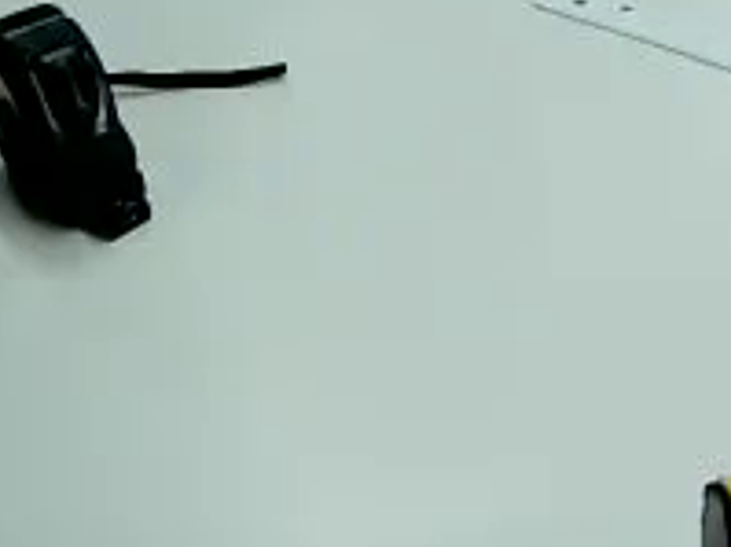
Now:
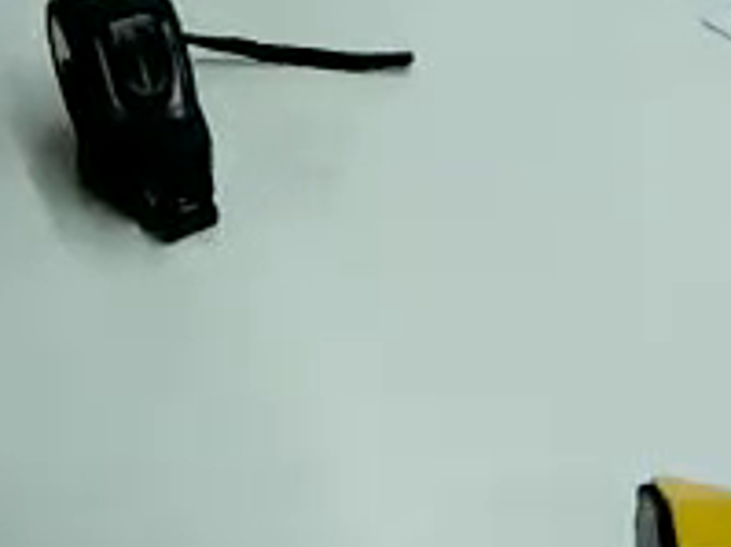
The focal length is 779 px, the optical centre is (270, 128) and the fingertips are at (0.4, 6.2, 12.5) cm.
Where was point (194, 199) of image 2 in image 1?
[131, 198]
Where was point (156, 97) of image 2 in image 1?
[87, 114]
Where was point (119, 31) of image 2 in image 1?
[51, 62]
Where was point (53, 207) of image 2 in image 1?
out of view
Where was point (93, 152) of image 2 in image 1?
[27, 177]
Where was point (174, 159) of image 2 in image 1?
[106, 168]
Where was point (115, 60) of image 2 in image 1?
[50, 87]
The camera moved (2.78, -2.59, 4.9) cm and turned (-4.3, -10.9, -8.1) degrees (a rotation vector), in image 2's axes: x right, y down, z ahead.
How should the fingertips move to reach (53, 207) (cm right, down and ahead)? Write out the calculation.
In image 1: out of view, so can't triangulate
Depth by eye: about 31.0 cm
Right of the camera: about -8.9 cm
Down from the camera: about 3.3 cm
Offset = (right, down, depth) - fingertips = (-8.9, 3.3, 31.0) - (0.4, 6.2, 12.5) = (-9.3, -2.9, 18.5) cm
Between the fingers? no
